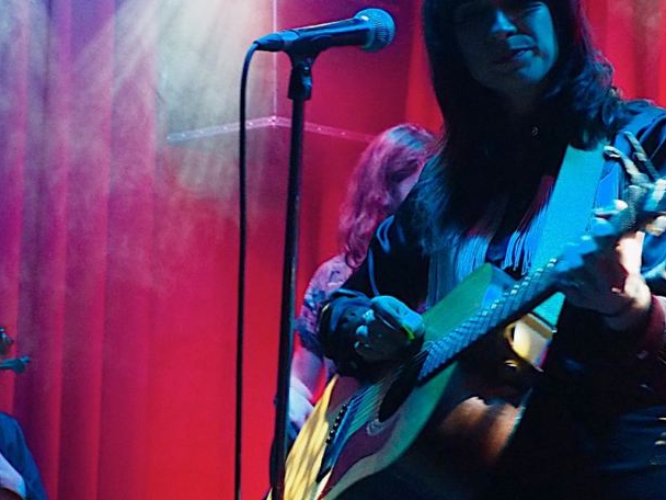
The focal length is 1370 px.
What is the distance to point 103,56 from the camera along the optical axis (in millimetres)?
5349

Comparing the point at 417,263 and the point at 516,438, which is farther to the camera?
the point at 417,263

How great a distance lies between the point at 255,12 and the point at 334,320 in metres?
3.77

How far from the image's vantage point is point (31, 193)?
5.10 meters

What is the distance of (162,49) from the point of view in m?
5.59

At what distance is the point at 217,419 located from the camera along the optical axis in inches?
224

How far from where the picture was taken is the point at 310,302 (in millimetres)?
4042

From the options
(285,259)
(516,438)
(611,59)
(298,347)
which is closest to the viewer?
(516,438)

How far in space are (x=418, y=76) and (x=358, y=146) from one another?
411mm

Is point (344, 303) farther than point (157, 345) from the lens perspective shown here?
No

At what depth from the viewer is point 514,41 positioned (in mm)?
1924

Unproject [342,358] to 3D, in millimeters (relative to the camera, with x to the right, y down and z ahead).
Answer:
(14, 166, 2120)

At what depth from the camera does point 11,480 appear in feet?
11.9

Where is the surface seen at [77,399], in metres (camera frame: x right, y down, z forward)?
(-0.96, 0.56, 5.15)

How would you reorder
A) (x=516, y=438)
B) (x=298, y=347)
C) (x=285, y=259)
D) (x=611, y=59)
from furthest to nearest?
(x=611, y=59), (x=298, y=347), (x=285, y=259), (x=516, y=438)

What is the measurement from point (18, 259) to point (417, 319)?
3257mm

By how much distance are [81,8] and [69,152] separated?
59 cm

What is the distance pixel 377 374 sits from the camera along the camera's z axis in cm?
211

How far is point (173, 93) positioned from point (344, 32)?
11.4ft

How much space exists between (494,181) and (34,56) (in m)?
3.44

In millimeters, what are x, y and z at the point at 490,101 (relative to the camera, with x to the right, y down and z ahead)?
(240, -226, 2092)

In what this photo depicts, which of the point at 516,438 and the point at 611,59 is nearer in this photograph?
the point at 516,438

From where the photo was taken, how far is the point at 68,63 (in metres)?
5.24
